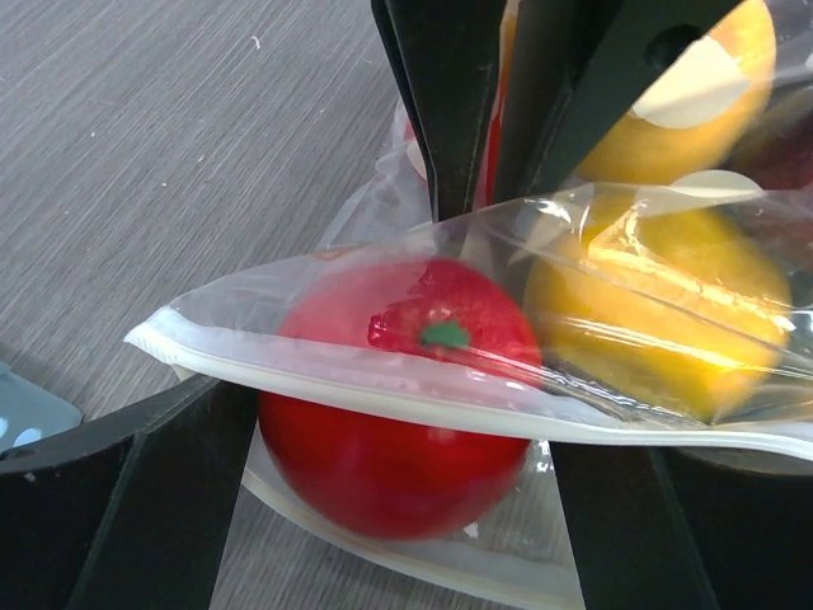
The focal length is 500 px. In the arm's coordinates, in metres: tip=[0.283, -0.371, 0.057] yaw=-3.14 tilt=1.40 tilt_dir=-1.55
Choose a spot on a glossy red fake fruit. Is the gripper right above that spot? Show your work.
Glossy red fake fruit: at (390, 479)
Where the gripper would land: (399, 364)
Offset right in the picture ≈ 0.001 m
Offset up in the picture ≈ -0.039 m
Picture right, in the arm's axes = (cos(yaw), sin(yaw)) = (cos(-3.14), sin(-3.14)) = (-1.000, -0.002)
Picture up, in the arm's axes = (-sin(yaw), cos(yaw)) = (0.002, -1.000)
Move = offset right × picture right + offset up × picture up = 0.001 × (-1.000, -0.002) + (-0.039) × (0.002, -1.000) = (-0.001, 0.039) m
Target = tip + move = (0.283, -0.371) + (-0.001, 0.039) = (0.282, -0.332) m
Distance to move = √((-0.001)² + 0.039²) = 0.039 m
Lined up (within 0.02 m)? 0.039 ≥ 0.02, so no
